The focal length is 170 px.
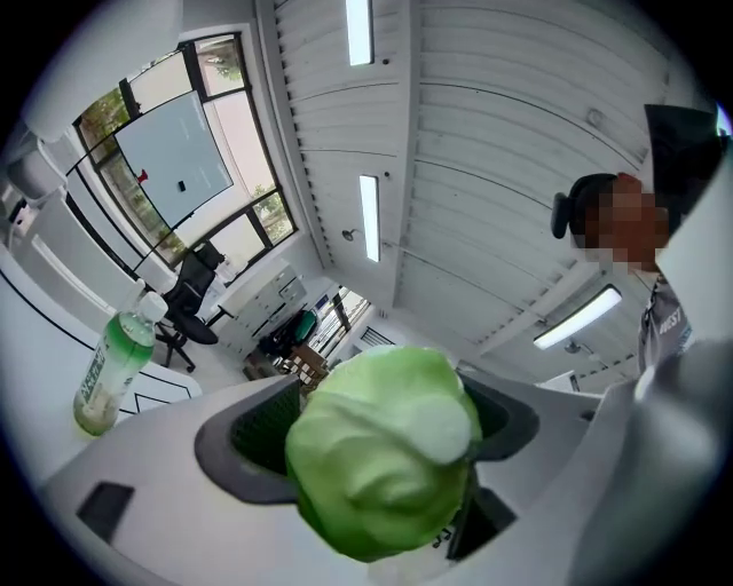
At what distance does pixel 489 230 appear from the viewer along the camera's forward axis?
150.9 cm

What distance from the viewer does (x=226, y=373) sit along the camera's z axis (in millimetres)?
1840

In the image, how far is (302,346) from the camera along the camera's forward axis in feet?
12.13

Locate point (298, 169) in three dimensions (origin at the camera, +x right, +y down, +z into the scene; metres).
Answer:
(-1.127, -1.955, 2.272)

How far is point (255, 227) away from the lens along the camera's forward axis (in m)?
2.56

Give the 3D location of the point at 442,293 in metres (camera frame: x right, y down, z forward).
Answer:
(1.156, -0.004, 2.644)

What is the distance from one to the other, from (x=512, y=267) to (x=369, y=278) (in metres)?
2.57

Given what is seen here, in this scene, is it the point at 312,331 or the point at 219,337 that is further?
the point at 312,331

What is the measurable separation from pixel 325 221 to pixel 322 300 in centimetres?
239.9

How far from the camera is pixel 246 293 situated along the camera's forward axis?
2.42m

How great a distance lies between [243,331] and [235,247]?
140.7 centimetres

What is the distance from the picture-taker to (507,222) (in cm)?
132.6

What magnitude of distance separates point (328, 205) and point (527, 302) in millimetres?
3275

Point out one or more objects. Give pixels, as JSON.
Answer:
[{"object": "cabbage", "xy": [384, 452]}, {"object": "bottle", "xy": [113, 372]}]

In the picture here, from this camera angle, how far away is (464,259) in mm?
1948

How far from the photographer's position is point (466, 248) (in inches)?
72.20

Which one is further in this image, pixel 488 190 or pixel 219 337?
pixel 219 337

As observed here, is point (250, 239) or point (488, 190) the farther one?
point (250, 239)
